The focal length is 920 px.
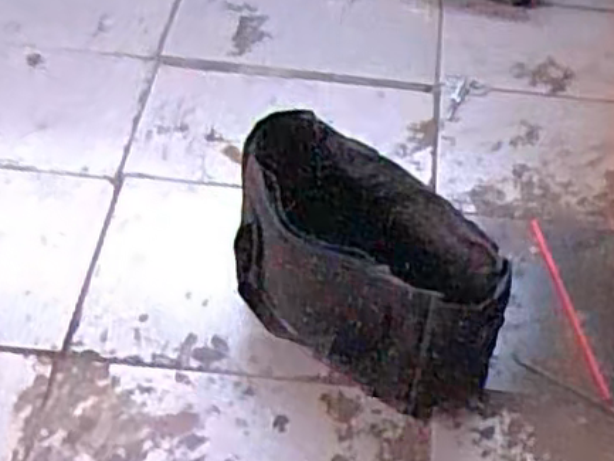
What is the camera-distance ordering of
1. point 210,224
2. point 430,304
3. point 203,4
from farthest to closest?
point 203,4 → point 210,224 → point 430,304

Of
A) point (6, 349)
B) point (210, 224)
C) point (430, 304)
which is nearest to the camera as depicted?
point (430, 304)

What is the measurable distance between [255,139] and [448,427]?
361 millimetres

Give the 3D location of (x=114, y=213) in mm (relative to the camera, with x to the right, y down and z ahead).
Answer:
(-231, -20, 1114)

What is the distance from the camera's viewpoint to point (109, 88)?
129.8 cm

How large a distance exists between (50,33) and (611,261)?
2.707 ft

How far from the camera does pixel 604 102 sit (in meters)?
1.30

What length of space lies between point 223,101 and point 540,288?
1.580 feet

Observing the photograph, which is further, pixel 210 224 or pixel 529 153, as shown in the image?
pixel 529 153

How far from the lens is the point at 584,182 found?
119.7 cm

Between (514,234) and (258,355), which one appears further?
(514,234)

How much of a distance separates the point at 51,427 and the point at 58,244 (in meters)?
0.26

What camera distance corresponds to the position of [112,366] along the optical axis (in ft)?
3.20

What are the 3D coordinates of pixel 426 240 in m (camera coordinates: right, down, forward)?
(0.118, 0.010, 0.901)

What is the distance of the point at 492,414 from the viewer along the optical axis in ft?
3.15

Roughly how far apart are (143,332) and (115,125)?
14.73 inches

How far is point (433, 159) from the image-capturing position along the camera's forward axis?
47.17 inches

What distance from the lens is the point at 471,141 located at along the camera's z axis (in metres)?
1.25

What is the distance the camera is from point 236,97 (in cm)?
122.9

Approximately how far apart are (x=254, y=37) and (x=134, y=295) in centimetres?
52.0

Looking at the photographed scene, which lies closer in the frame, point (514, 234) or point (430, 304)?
point (430, 304)

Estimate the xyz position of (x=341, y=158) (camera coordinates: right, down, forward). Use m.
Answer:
(0.035, -0.074, 0.946)

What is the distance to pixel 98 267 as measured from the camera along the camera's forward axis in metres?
1.08
